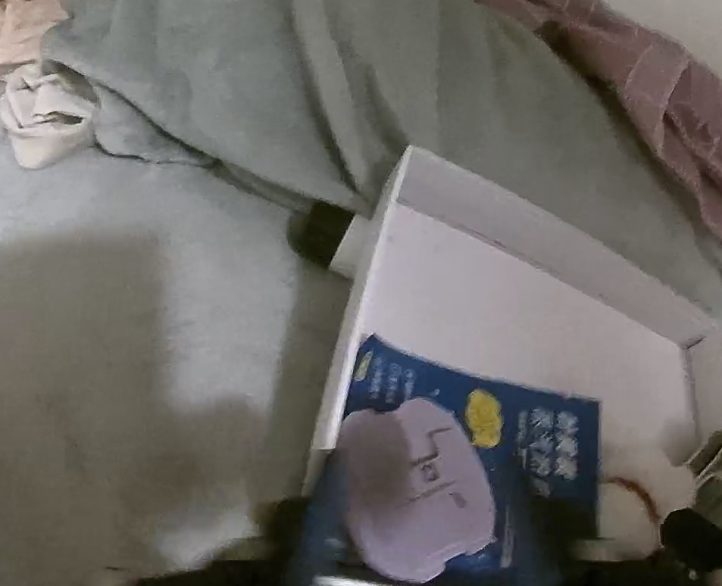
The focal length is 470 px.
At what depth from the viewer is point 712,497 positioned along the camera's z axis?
175 mm

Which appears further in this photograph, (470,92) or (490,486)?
(470,92)

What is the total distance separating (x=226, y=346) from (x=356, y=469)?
0.084m

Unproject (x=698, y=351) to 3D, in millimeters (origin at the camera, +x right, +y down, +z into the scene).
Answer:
(253, 39, 282)

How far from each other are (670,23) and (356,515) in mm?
1140

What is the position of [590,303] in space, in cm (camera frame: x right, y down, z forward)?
(14.6, 0.4, 27.3)

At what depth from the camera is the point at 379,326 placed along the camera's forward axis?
21.2 centimetres

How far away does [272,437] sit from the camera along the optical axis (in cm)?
18.1

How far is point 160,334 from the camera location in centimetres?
19.2

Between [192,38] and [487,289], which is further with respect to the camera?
[487,289]

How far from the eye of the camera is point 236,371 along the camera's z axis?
0.193m

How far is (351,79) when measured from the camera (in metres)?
0.213

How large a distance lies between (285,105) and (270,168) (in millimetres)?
33

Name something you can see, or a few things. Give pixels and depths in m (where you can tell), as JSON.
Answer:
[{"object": "black-capped bottle", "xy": [326, 235], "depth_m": 0.241}, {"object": "grey-green blanket", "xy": [273, 31], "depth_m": 0.199}, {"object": "purple plaid throw", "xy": [713, 99], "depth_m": 0.629}, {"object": "blue packet", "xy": [546, 432]}, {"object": "white tray", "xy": [531, 228], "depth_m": 0.246}]

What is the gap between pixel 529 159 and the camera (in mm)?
231

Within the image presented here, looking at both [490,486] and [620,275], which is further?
[620,275]

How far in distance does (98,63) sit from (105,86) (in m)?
0.015

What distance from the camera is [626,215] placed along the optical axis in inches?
9.46
